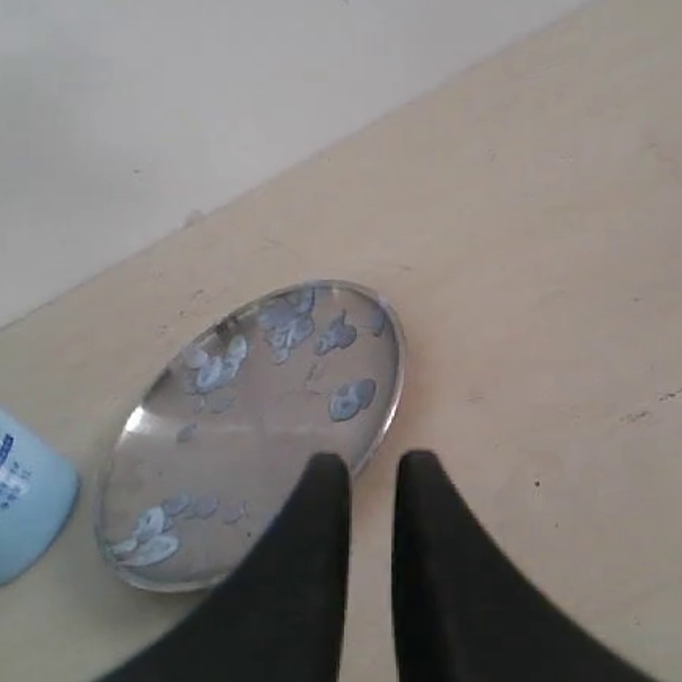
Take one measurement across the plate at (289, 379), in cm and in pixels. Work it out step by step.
True size ~ 20.3 cm
Edge pixels: (99, 544), (394, 314)
Apparent size = sqrt((394 - 99)**2 + (544 - 314)**2) = 374 px
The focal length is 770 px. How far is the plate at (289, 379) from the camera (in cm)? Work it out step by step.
Depth = focal length * true size / apparent size = 770 * 20.3 / 374 = 41.8 cm
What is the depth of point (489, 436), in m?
0.354
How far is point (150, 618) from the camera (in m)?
0.385
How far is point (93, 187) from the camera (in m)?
0.664
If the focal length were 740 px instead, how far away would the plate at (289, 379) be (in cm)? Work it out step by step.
Depth = focal length * true size / apparent size = 740 * 20.3 / 374 = 40.2 cm
